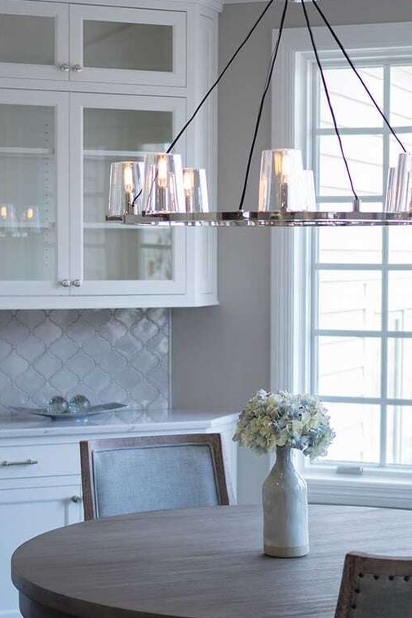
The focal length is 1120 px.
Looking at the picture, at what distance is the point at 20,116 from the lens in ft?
13.8

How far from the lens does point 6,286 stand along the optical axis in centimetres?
417

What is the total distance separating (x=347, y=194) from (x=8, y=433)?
165 cm

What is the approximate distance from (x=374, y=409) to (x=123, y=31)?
1767 millimetres

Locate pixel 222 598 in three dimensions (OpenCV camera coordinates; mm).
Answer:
(33, 593, 2266)

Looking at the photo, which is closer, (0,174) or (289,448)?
(289,448)

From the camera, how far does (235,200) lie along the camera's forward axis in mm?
4582

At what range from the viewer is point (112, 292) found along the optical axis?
14.0 ft

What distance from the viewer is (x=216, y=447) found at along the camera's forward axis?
3.55 metres

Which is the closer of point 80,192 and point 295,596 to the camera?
point 295,596

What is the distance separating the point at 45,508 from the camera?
4.08 metres

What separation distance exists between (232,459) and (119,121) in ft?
4.60

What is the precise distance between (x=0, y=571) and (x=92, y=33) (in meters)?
2.02

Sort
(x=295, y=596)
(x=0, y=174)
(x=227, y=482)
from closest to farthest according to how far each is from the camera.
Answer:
(x=295, y=596) → (x=227, y=482) → (x=0, y=174)

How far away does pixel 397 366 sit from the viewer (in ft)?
14.5

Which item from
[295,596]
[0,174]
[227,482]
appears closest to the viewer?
[295,596]

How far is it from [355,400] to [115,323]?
1.04 m

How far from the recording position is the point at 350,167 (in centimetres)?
453

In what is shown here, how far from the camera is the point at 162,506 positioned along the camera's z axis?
3.46m

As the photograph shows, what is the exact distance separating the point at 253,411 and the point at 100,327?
6.95 feet

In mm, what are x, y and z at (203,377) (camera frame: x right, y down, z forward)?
(-10, 284, 4649)

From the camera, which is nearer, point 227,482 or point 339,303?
point 227,482

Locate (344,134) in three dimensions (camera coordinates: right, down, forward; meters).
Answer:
(0.56, -0.70, 4.51)
